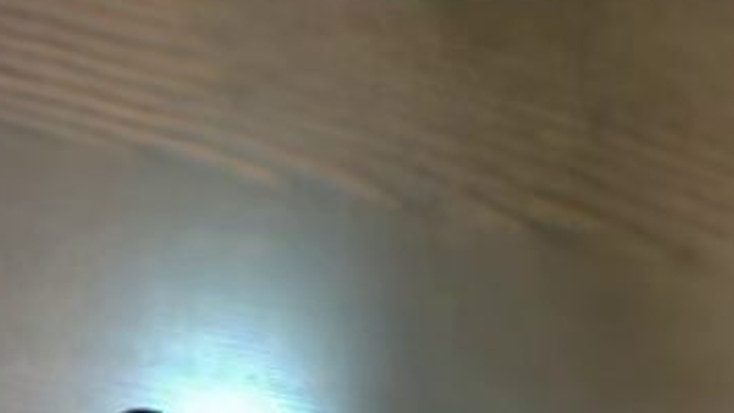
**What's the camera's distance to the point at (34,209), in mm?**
Roughly 364 mm.

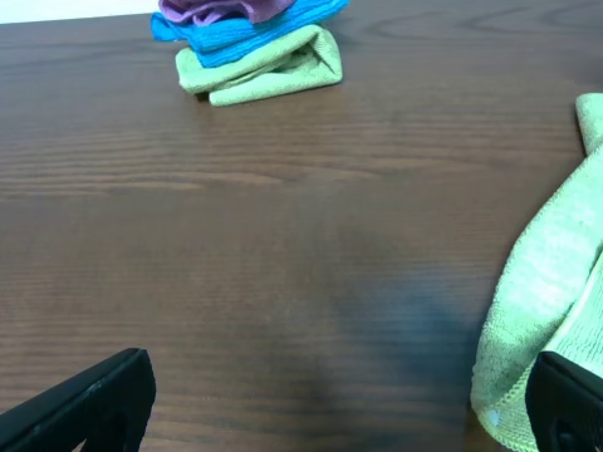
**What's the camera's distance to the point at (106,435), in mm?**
Roughly 85 mm.

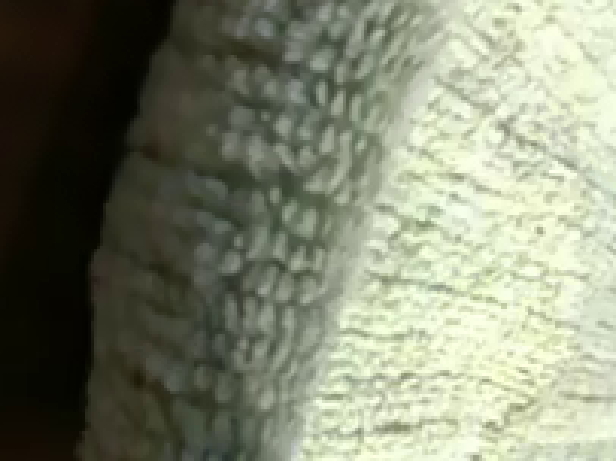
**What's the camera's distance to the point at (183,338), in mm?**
Roughly 81 mm.

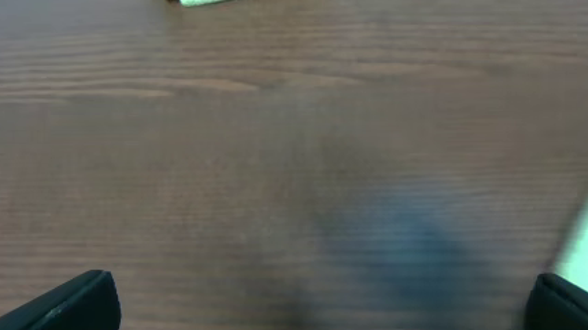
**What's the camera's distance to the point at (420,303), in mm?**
Roughly 215 mm.

